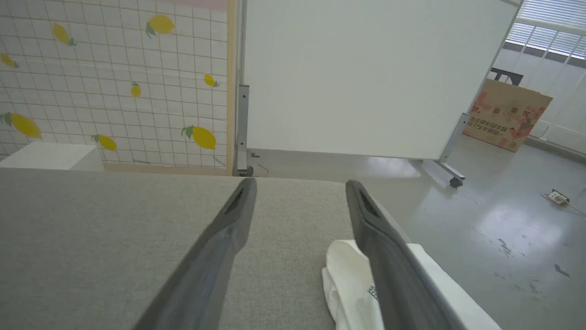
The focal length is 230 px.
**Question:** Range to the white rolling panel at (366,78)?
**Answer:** approximately 39.7 inches

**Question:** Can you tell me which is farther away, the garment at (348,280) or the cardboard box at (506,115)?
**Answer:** the cardboard box

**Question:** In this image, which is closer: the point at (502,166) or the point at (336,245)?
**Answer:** the point at (336,245)

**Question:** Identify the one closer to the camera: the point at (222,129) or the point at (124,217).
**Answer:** the point at (124,217)

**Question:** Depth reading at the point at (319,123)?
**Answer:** approximately 42.9 inches

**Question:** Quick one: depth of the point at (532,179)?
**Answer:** approximately 56.3 inches

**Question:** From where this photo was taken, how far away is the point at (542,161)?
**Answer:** approximately 68.1 inches

